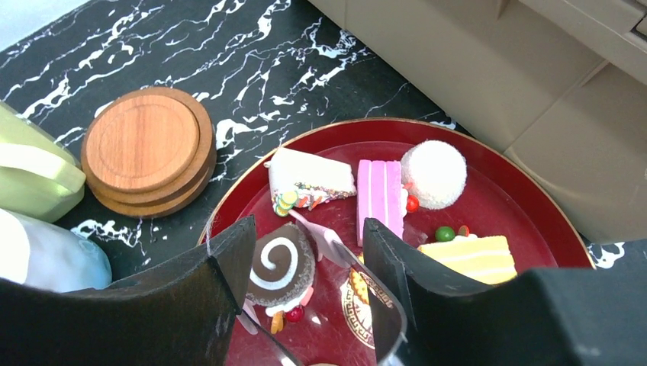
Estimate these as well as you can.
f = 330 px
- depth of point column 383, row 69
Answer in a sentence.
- The estimated depth of point column 383, row 69 from the camera is 13.4 inches.
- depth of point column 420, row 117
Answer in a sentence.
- The estimated depth of point column 420, row 117 from the camera is 12.5 inches.
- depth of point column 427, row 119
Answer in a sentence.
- The estimated depth of point column 427, row 119 from the camera is 12.5 inches.
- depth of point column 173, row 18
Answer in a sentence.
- The estimated depth of point column 173, row 18 from the camera is 14.6 inches.
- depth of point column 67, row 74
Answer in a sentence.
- The estimated depth of point column 67, row 74 from the camera is 13.7 inches.
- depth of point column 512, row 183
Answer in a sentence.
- The estimated depth of point column 512, row 183 from the camera is 10.8 inches.
